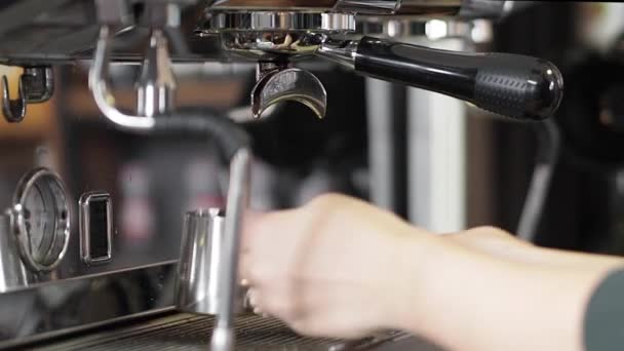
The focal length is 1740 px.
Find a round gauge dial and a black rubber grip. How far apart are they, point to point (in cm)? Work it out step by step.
Round gauge dial: at (41, 220), depth: about 106.2 cm
Black rubber grip: at (468, 76), depth: about 98.8 cm
Offset in the image plane: about 26.7 cm
Depth offset = 106.2 - 98.8 = 7.4 cm
Distance = sqrt(offset in the image plane^2 + depth offset^2) = sqrt(26.7^2 + 7.4^2) = 27.7 cm
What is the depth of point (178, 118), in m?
0.906
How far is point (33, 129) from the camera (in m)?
1.061
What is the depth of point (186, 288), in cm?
101.9
